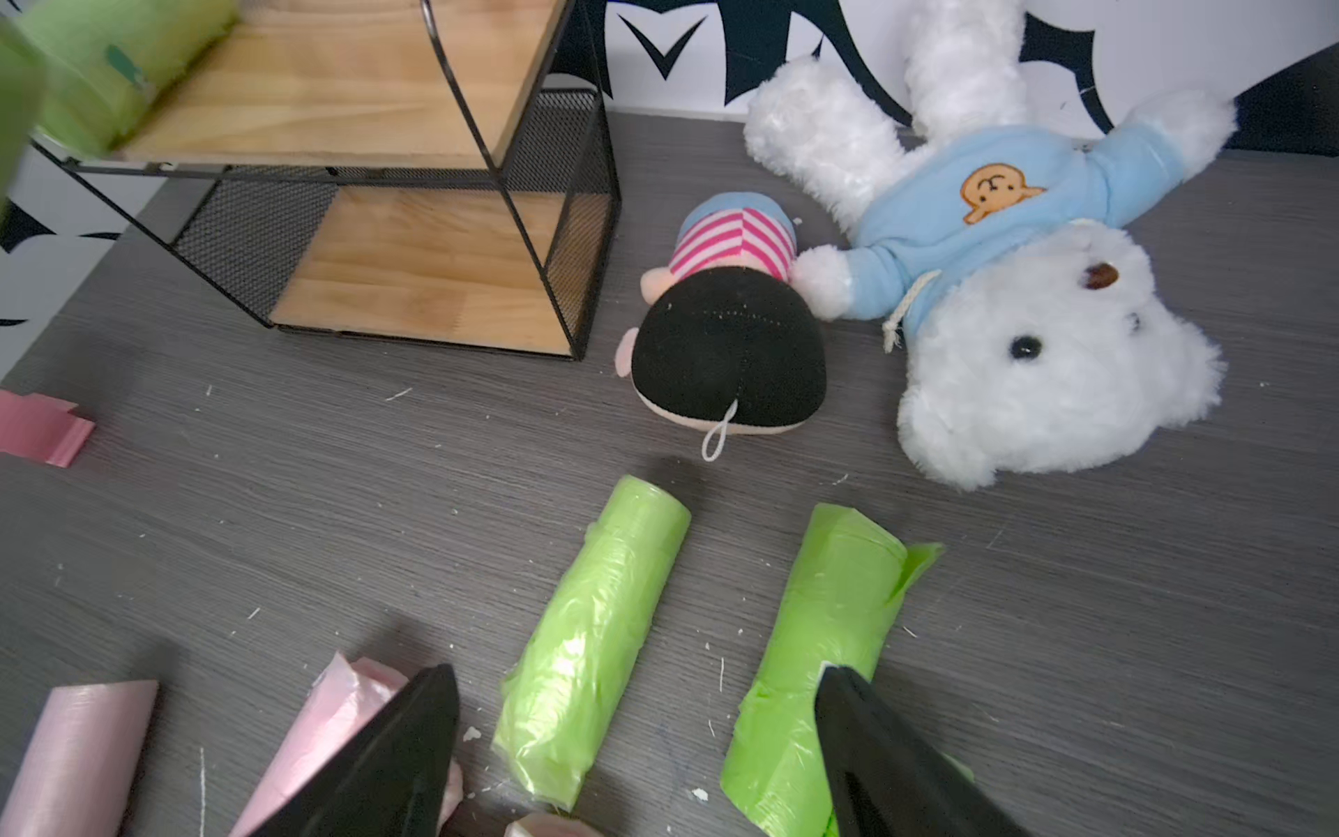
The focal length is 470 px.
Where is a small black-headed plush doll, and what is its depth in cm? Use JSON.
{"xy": [722, 356], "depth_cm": 24.8}
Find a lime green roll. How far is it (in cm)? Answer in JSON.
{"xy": [118, 47], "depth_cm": 25.0}
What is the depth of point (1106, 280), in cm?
21.1
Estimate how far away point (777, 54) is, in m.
0.429
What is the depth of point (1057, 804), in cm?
22.7
